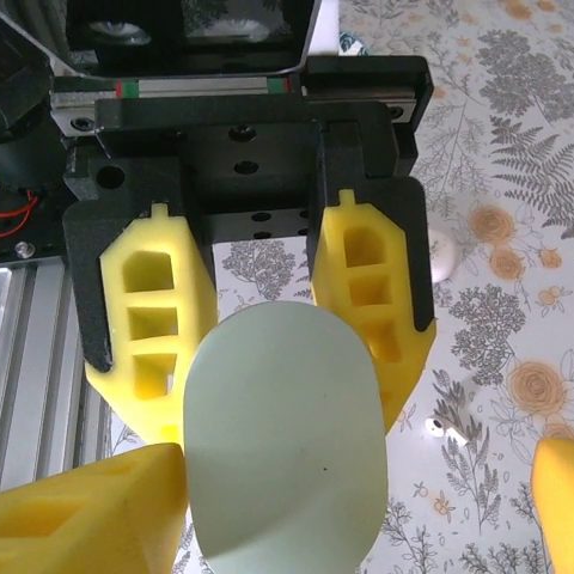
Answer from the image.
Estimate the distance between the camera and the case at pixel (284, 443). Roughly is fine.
~0.09 m.

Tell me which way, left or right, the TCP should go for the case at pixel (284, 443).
Left.

